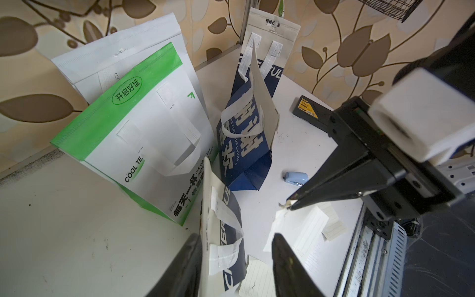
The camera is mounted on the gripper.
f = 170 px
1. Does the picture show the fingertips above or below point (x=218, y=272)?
above
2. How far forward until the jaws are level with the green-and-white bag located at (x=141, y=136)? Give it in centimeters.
16.1
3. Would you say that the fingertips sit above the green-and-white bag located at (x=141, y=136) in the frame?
no
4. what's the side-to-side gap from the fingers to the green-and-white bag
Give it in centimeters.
left: 14.0
